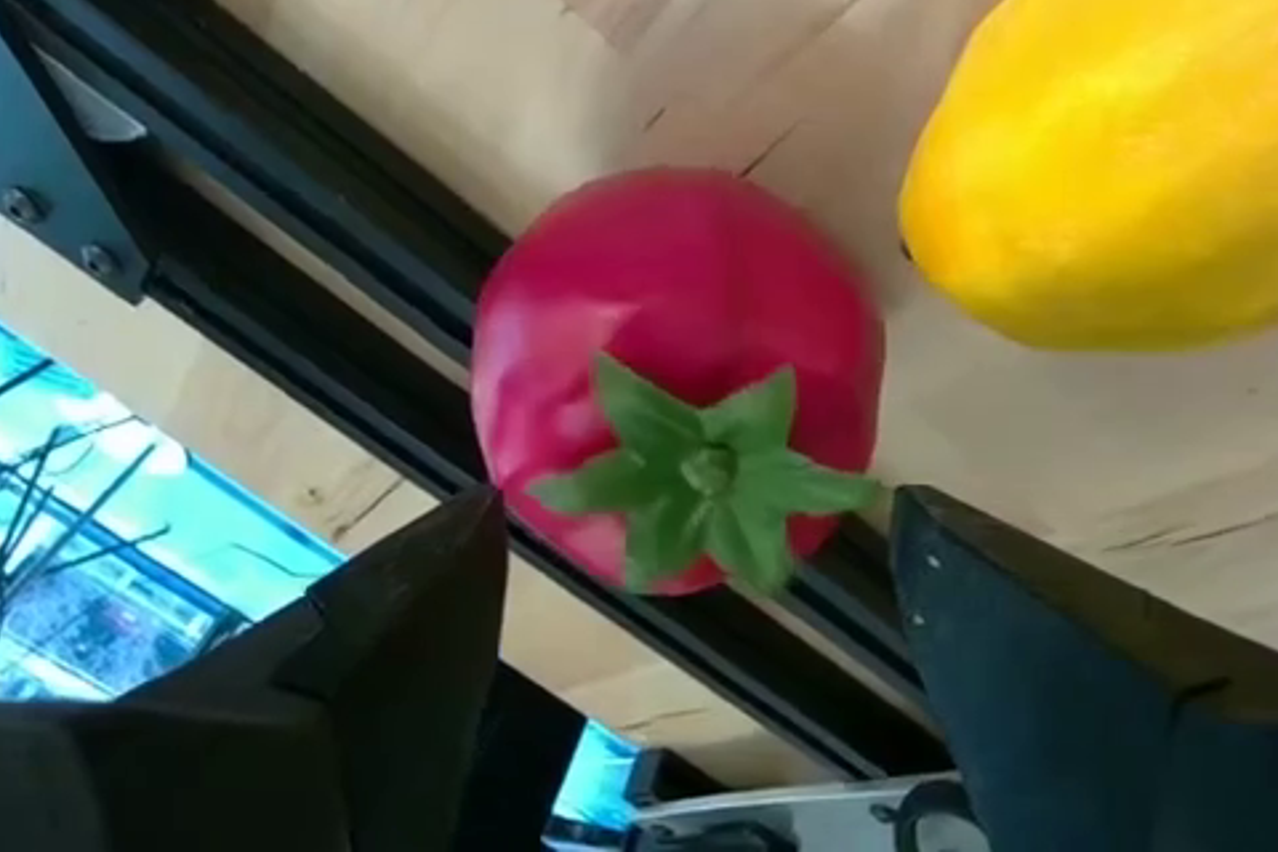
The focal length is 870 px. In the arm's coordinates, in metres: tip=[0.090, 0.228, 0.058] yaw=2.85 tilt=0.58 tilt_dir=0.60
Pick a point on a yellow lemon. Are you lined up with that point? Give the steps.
Yellow lemon: pixel (1212, 137)
Where the gripper would land: (729, 487)
Error right in the image ≈ 0.038 m
Error up in the image ≈ 0.050 m
Image right, in the arm's axes = (cos(yaw), sin(yaw)) = (cos(2.85), sin(2.85)) = (-0.958, 0.287)
Image up, in the arm's axes = (-sin(yaw), cos(yaw)) = (-0.287, -0.958)
Move = error right × image right + error up × image up = 0.038 × (-0.958, 0.287) + 0.050 × (-0.287, -0.958) = (-0.051, -0.037) m
Goal = tip + move = (0.090, 0.228) + (-0.051, -0.037) = (0.039, 0.191) m
Length of the move = √((-0.051)² + (-0.037)²) = 0.063 m
Lined up (within 0.02 m)? 0.063 ≥ 0.02, so no
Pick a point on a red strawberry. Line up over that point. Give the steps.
Red strawberry: pixel (680, 414)
Where the gripper would land: (729, 487)
Error right in the image ≈ -0.008 m
Error up in the image ≈ 0.009 m
Image right, in the arm's axes = (cos(yaw), sin(yaw)) = (cos(2.85), sin(2.85)) = (-0.958, 0.287)
Image up, in the arm's axes = (-sin(yaw), cos(yaw)) = (-0.287, -0.958)
Move = error right × image right + error up × image up = -0.008 × (-0.958, 0.287) + 0.009 × (-0.287, -0.958) = (0.005, -0.011) m
Goal = tip + move = (0.090, 0.228) + (0.005, -0.011) = (0.095, 0.217) m
Length of the move = √(0.005² + (-0.011)²) = 0.012 m
Lined up to begin with (within 0.02 m)? 0.012 < 0.02, so yes
